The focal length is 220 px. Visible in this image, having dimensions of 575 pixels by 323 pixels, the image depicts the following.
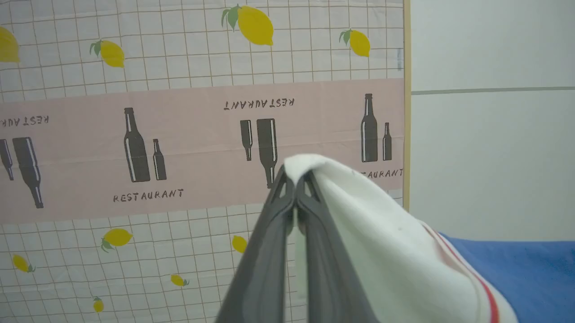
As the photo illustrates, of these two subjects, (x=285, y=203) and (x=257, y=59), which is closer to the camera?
(x=285, y=203)

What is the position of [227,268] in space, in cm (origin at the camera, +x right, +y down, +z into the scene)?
(-15.9, 31.9, 60.2)

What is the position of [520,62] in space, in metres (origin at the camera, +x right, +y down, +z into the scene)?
(0.934, -0.365, 0.808)

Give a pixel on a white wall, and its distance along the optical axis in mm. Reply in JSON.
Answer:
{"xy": [493, 157], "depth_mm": 852}

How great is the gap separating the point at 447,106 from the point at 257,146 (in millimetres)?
740

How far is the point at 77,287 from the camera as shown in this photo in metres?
0.566

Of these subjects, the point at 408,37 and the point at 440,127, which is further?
the point at 440,127

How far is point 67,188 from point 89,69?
0.983ft

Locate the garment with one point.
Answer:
(382, 233)

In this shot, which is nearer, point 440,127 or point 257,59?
point 257,59

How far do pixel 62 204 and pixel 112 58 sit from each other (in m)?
0.391

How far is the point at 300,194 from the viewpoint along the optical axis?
0.088 metres

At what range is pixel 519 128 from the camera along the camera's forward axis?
0.849 meters

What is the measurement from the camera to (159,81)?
51.4cm

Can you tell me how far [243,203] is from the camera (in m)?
0.581

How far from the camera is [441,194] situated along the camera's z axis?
846 mm

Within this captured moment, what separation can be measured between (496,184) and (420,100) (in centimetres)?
50.5

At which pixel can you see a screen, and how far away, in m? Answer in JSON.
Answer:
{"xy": [179, 134], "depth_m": 0.539}

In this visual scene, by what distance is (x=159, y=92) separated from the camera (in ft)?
1.700

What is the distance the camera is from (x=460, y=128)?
0.820 metres
